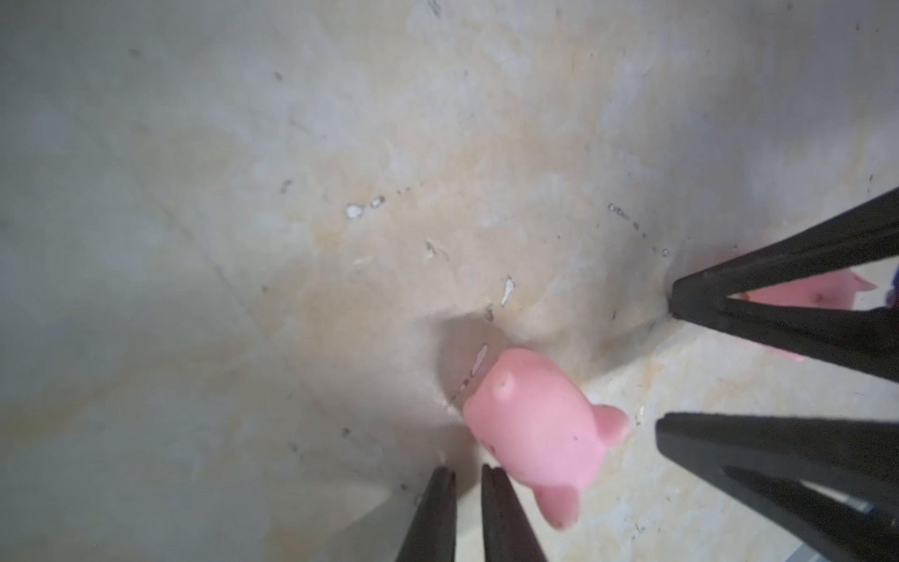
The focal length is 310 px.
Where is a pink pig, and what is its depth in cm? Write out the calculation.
Position in the image: (548, 434)
Edges: (475, 391), (596, 474)
Size in the image = sqrt((596 - 475)^2 + (474 - 391)^2) = 147 px
Physical size: about 3.6 cm
Distance from the camera = focal length * physical size / size in the image = 310 * 3.6 / 147 = 7.6 cm
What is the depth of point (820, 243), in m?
0.085
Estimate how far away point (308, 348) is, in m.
0.075
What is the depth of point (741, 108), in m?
0.124
